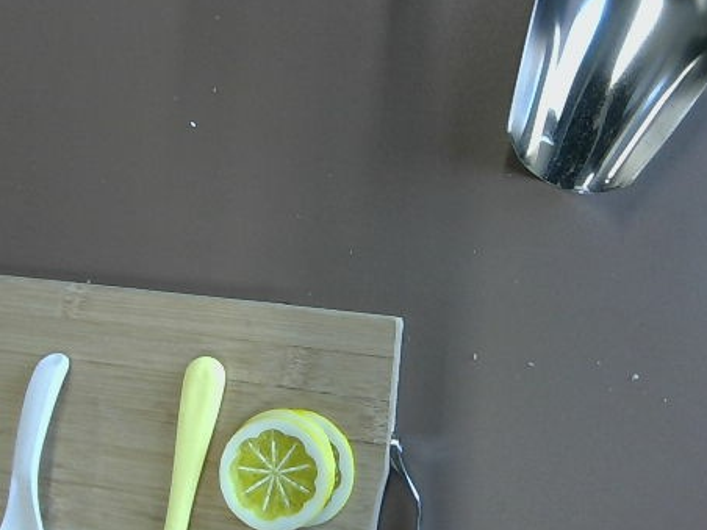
1. Depth of the spot at (418, 141) from the viewer in meters?
0.388 meters
2. Estimate the distance between the camera and the spot at (301, 168). In meters, please.
0.402 meters
3. Estimate the real-world distance between the spot at (418, 141) and the spot at (366, 69). In meters, please.
0.050 meters
4. How far back from the lens is the spot at (63, 429) in meters?
0.410 meters
5. Find the distance between the spot at (213, 35) and the camera. In meters, please.
0.414 meters
6. What distance separates the spot at (366, 69) from the camera in meters?
0.395 meters
7. Give me the range from the camera to the spot at (127, 55). In meters, please.
0.426 meters
8. is the spot at (348, 236) closer than 0.9 meters to the camera
(Y/N)
Y
